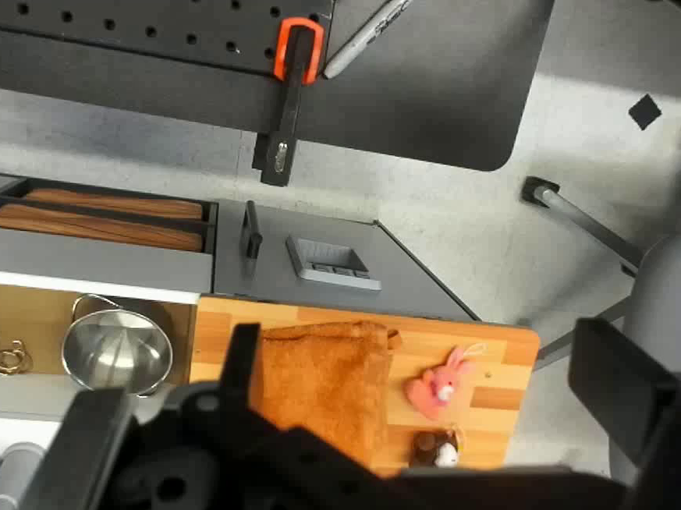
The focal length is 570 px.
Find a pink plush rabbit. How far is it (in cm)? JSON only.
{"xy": [431, 388], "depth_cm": 66.3}
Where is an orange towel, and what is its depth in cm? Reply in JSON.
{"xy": [328, 359], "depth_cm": 61.2}
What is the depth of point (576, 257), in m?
1.28
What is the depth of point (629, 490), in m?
0.09
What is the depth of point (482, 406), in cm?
68.0
